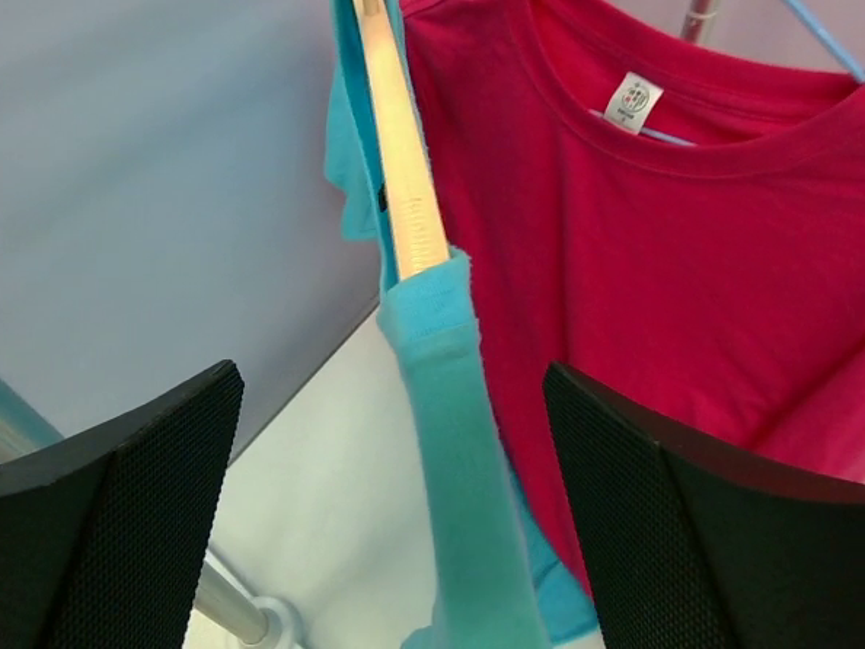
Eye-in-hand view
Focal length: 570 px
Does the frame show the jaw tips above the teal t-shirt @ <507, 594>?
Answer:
yes
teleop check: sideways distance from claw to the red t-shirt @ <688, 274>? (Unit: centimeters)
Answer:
right by 19.0 cm
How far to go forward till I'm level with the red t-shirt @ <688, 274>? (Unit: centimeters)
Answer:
17.6 cm
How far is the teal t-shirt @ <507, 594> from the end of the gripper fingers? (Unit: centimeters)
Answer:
6.3 cm
